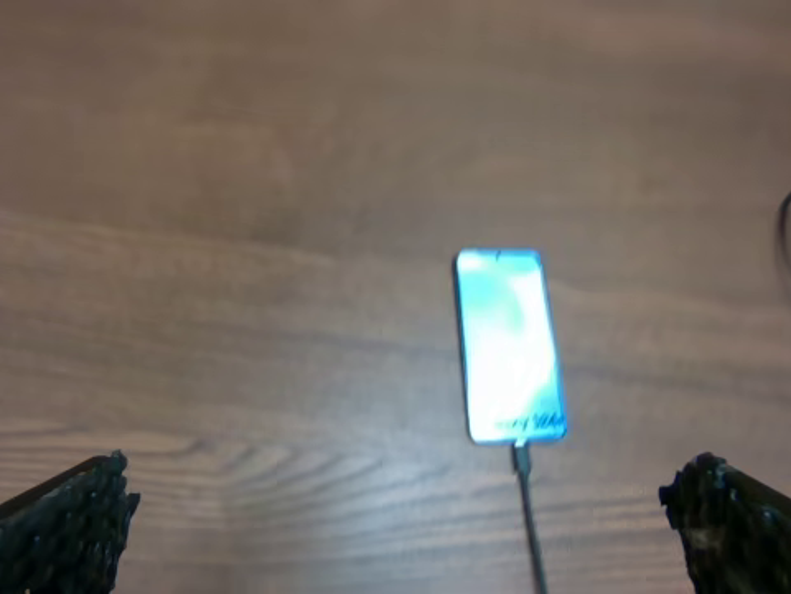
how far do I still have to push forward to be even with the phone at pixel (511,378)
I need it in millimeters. approximately 279 mm
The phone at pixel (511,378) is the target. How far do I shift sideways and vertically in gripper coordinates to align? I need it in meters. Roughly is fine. 0.10 m right, 0.17 m down
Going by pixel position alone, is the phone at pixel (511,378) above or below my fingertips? above
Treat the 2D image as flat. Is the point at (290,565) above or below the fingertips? below
